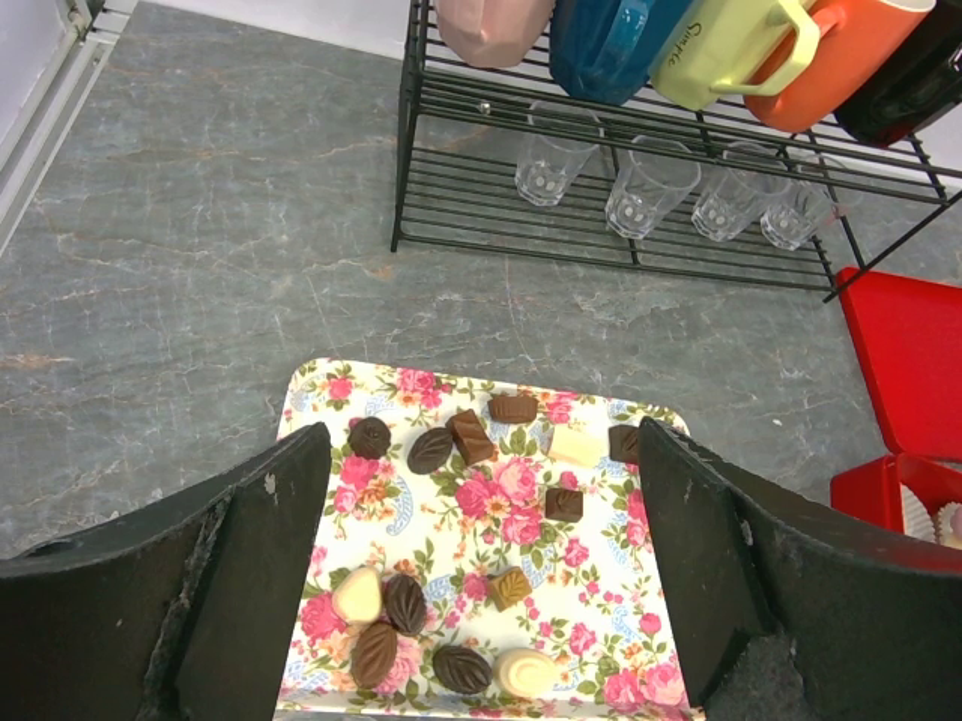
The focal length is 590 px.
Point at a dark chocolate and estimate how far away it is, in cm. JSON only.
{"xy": [462, 672], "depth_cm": 34.2}
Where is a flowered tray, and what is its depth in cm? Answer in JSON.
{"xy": [453, 526], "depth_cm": 38.8}
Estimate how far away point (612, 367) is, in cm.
48.0
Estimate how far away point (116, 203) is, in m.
0.443
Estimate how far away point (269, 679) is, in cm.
10.8
